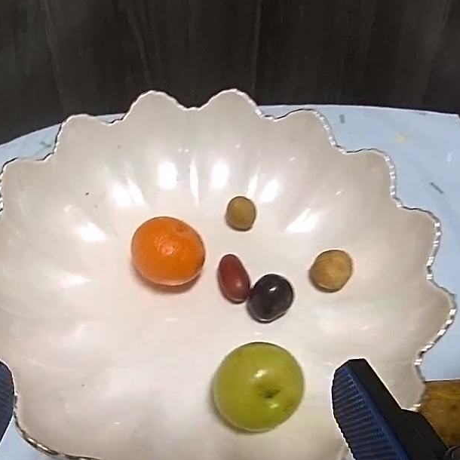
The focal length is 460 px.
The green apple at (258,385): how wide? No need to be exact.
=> 5 cm
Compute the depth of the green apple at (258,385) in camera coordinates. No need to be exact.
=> 22 cm
